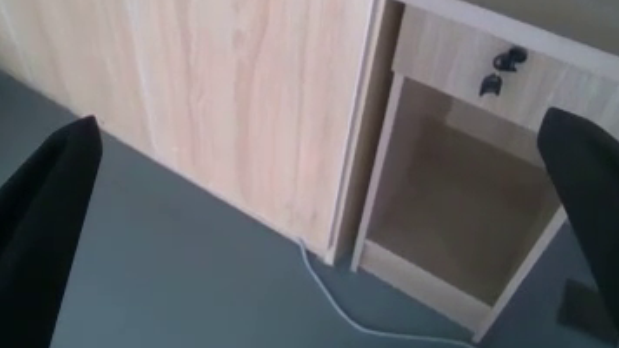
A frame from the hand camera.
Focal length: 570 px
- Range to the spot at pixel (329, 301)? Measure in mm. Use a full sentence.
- In this image, the depth of the spot at pixel (329, 301) is roughly 1121 mm.
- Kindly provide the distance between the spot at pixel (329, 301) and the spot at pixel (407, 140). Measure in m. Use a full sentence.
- Measured in 3D, the distance from the spot at pixel (329, 301) to the spot at pixel (407, 140) is 0.354 m.
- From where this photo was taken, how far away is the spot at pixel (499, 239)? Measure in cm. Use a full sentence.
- Looking through the camera, the spot at pixel (499, 239) is about 110.3 cm away.
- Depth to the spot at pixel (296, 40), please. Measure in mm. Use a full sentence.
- The camera sees the spot at pixel (296, 40) at a depth of 802 mm.
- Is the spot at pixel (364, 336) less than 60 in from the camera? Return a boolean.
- true
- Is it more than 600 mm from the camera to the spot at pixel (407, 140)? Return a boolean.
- true
